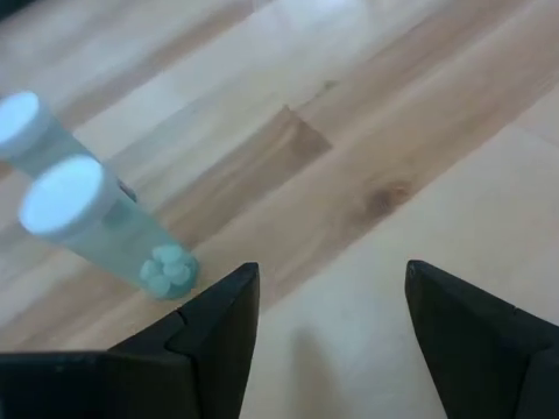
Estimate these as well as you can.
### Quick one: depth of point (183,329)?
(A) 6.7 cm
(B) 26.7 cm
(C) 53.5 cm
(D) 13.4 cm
A

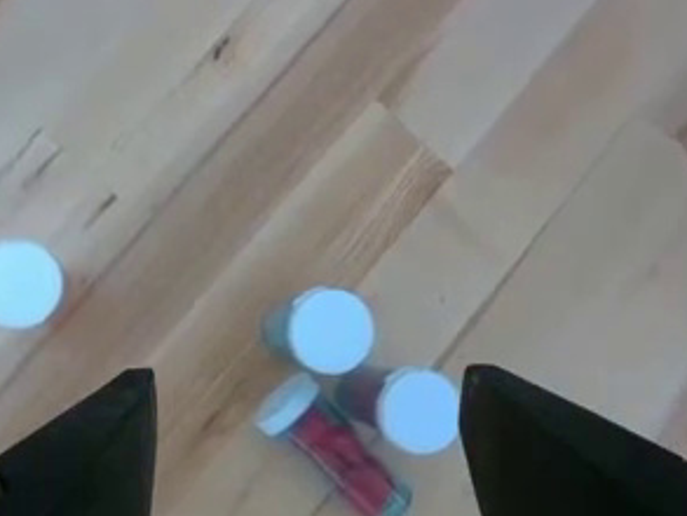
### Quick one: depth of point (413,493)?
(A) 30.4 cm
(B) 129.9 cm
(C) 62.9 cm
A

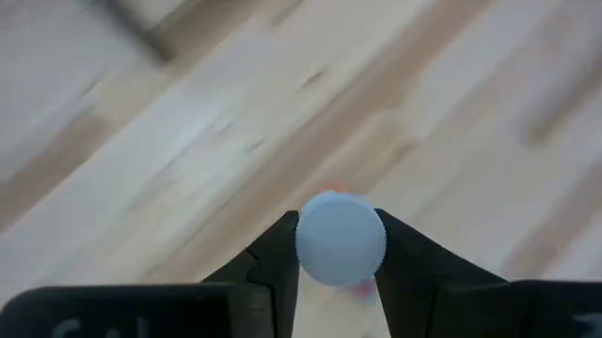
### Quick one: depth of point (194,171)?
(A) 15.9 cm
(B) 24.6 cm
B

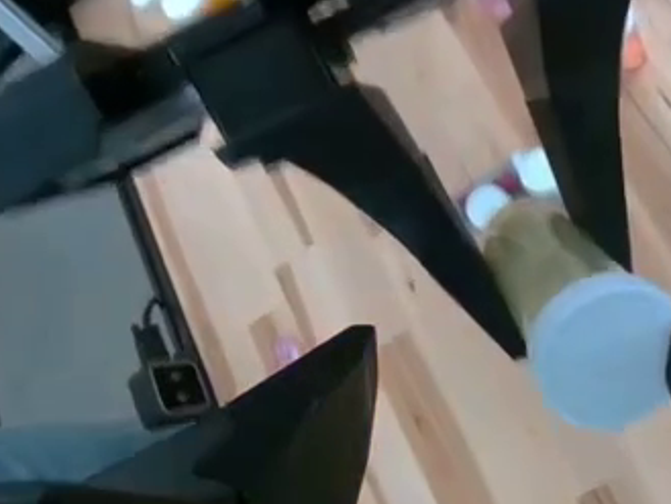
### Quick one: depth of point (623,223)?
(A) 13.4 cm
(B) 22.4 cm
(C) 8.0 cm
A

